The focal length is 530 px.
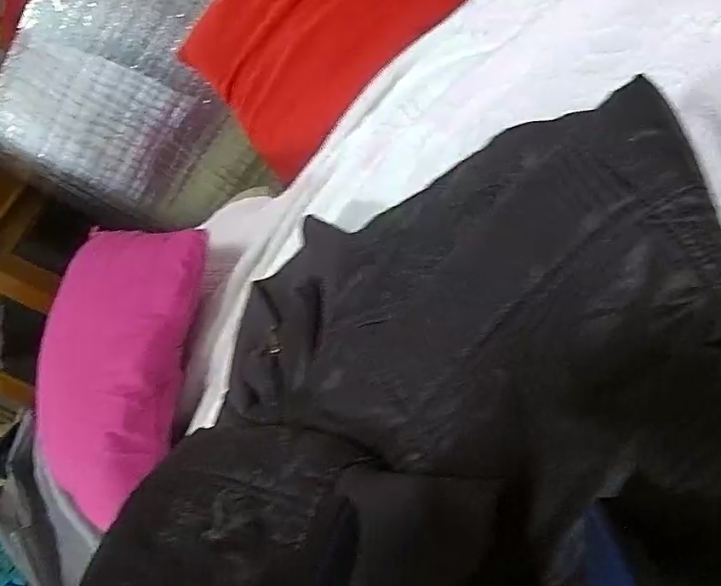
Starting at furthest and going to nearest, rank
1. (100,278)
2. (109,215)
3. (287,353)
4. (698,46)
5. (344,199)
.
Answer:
1. (109,215)
2. (100,278)
3. (344,199)
4. (287,353)
5. (698,46)

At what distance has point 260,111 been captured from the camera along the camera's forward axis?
2.403 feet

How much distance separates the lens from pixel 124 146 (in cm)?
94.3

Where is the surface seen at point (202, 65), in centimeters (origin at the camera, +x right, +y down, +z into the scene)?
(-27.9, -38.4, 79.9)

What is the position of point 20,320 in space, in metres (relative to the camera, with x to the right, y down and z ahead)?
(-0.731, 0.027, 0.943)

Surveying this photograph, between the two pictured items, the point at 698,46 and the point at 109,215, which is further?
the point at 109,215

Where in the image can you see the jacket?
(543, 323)

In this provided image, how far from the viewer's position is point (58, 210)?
1008 mm

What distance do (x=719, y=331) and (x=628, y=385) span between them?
29mm

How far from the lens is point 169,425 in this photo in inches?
21.51

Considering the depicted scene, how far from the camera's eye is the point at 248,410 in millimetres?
375

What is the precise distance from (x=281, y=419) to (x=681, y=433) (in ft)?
0.855

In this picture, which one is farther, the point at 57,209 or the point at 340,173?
the point at 57,209

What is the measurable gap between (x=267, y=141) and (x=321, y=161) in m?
0.208

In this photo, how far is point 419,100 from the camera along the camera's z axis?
43.9 centimetres

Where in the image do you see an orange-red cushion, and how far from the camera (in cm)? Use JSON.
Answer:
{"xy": [322, 16], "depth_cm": 64.6}

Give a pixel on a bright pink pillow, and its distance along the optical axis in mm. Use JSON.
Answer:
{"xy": [117, 365], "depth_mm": 519}

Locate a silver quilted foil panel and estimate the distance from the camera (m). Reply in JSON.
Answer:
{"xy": [117, 110], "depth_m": 0.890}

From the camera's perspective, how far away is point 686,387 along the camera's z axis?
0.356 feet

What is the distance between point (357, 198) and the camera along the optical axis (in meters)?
0.431

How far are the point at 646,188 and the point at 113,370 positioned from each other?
1.744 feet
